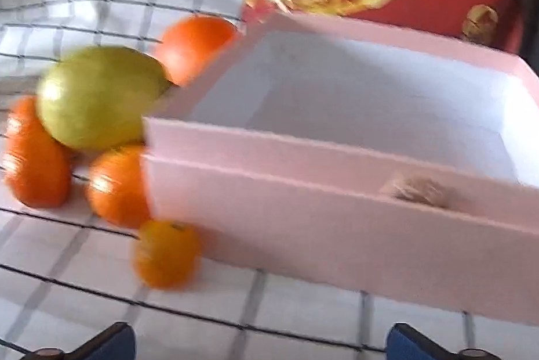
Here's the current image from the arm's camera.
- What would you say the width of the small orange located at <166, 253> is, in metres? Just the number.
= 0.029
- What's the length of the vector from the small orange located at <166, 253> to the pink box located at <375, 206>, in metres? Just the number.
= 0.084
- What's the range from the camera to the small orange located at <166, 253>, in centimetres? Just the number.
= 17.3
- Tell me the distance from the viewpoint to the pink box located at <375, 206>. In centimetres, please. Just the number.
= 15.5
